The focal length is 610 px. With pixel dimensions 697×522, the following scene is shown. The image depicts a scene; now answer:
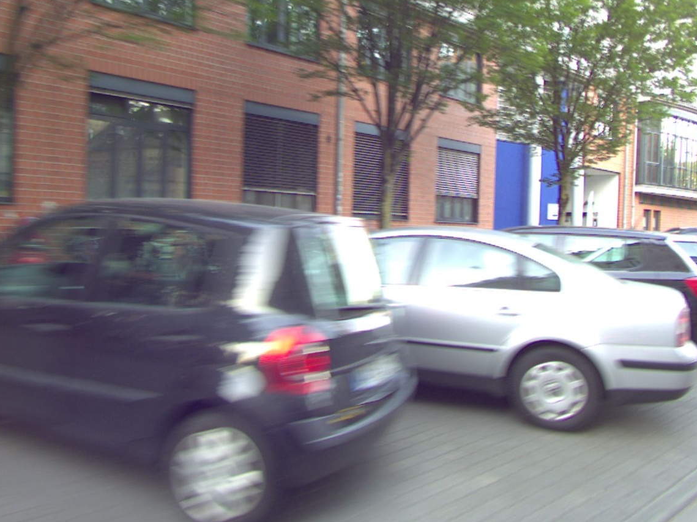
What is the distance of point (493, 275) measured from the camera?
4961 mm

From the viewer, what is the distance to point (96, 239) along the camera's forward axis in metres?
3.35

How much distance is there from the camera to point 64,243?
340cm

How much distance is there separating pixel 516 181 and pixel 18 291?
71.9 feet

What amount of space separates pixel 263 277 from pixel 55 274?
149 centimetres

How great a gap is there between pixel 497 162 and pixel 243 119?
40.2 feet

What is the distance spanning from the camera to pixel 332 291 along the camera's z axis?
3.15 m

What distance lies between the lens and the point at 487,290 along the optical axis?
491 cm

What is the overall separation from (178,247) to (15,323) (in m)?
1.17

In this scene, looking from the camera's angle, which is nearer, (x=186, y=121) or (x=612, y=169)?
(x=186, y=121)

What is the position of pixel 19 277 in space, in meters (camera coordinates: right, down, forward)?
(-2.12, 0.11, 3.74)

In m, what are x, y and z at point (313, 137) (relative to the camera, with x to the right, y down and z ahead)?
(-0.92, -3.01, 15.22)

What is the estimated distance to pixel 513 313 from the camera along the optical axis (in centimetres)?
483

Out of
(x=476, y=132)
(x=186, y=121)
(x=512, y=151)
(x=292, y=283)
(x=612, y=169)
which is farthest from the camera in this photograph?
(x=612, y=169)

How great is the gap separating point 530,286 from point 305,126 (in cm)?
1107

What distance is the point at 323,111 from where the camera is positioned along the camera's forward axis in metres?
15.3

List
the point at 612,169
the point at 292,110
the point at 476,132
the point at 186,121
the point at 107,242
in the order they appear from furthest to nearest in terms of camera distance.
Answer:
1. the point at 612,169
2. the point at 476,132
3. the point at 292,110
4. the point at 186,121
5. the point at 107,242

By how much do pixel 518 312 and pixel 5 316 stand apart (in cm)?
359

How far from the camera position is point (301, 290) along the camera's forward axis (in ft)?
9.98

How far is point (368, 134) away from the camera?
651 inches

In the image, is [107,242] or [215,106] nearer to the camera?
[107,242]

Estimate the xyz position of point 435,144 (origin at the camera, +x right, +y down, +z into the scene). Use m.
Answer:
(2.59, -3.40, 18.58)

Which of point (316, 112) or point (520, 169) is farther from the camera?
point (520, 169)
